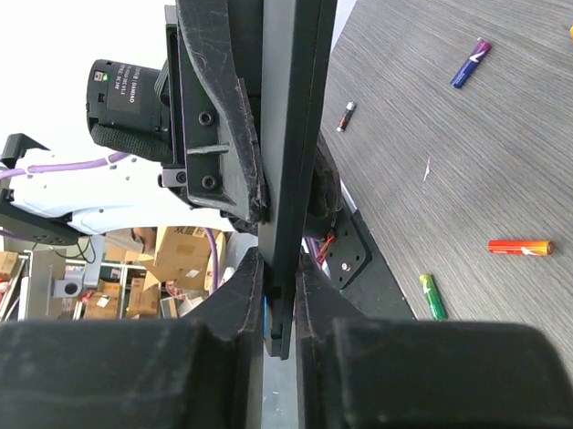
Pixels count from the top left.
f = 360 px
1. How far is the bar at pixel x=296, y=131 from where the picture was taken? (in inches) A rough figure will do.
3 in.
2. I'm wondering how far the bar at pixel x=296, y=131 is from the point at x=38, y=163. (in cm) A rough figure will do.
37 cm.
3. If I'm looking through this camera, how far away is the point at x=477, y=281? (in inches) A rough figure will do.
11 in.
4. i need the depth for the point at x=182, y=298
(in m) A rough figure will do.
3.72 m.
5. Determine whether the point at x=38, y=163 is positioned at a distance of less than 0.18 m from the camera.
No.
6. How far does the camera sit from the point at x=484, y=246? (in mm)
284 mm.
